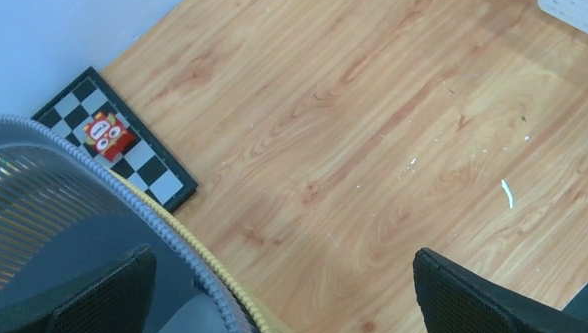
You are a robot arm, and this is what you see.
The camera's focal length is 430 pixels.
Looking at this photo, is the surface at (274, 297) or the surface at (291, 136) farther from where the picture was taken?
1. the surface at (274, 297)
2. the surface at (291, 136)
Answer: 2.
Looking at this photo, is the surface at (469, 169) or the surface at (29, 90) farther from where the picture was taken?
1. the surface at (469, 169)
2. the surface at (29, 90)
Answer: 2.
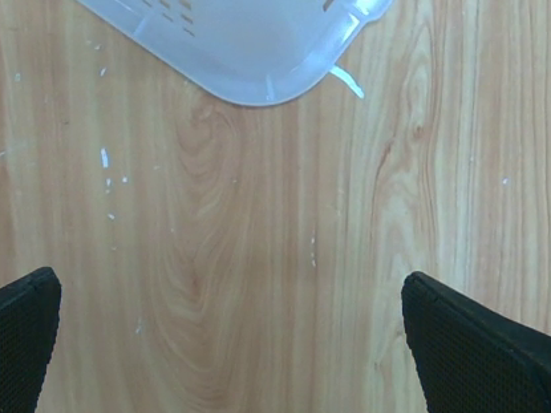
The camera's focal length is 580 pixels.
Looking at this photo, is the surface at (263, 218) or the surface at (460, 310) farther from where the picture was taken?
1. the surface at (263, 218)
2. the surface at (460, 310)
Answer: 1.
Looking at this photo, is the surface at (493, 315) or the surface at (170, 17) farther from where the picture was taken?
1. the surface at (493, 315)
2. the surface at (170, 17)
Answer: 2.
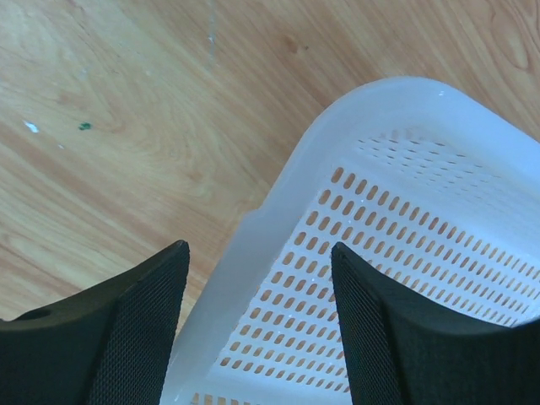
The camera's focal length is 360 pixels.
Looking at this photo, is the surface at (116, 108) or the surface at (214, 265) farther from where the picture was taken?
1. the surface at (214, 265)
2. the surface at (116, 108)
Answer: 1.
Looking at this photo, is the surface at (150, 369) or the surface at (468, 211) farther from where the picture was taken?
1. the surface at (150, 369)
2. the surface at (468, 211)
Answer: 2.
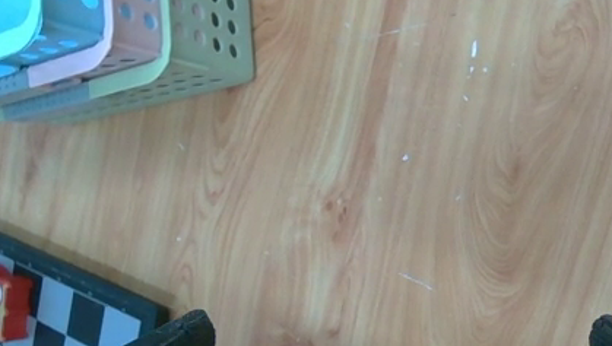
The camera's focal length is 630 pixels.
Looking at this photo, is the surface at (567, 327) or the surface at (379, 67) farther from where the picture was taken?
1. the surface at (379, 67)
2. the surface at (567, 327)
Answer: 1.
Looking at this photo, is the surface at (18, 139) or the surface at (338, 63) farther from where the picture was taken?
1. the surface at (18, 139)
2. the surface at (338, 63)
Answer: 1.
